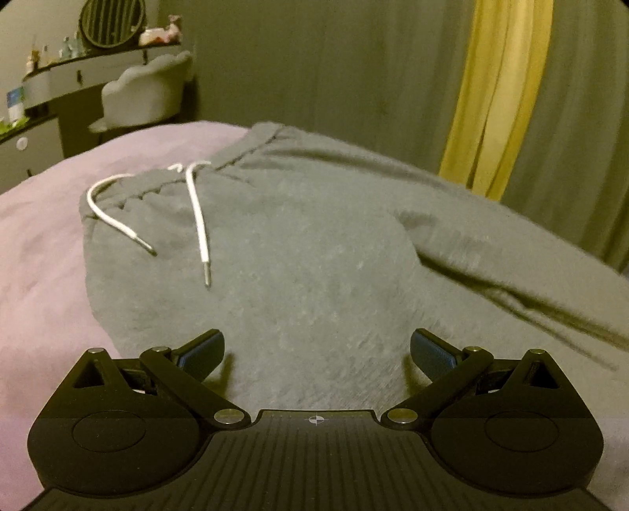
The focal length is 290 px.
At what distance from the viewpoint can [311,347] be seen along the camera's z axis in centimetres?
16.5

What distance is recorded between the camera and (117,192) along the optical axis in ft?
0.792

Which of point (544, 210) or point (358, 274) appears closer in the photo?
point (358, 274)

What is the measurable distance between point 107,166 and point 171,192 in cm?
18.4

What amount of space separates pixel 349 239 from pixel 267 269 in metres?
0.066

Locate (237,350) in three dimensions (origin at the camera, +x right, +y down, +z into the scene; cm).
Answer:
(-4.5, 4.8, 15.8)

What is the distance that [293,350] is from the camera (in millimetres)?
163

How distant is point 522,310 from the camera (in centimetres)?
20.9

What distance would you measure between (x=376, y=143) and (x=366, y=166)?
0.913m

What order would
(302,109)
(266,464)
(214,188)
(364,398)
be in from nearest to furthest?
(266,464) → (364,398) → (214,188) → (302,109)

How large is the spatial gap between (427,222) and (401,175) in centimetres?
14.2

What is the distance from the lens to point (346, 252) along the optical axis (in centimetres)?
21.4

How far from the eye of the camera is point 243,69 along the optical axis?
1.210 m

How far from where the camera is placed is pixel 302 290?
0.194m

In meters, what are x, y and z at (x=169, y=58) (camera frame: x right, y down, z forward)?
(-0.723, -1.014, 1.041)

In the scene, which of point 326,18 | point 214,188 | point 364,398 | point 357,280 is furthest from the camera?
point 326,18

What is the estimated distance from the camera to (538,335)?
196 millimetres

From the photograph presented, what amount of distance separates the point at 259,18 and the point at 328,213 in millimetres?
1414

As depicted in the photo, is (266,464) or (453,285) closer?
(266,464)

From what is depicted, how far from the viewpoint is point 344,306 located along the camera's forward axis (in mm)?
186

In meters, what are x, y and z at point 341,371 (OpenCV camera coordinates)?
(0.014, 0.058, 0.156)

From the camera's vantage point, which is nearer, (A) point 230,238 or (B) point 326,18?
(A) point 230,238

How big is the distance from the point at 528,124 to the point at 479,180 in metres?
0.329
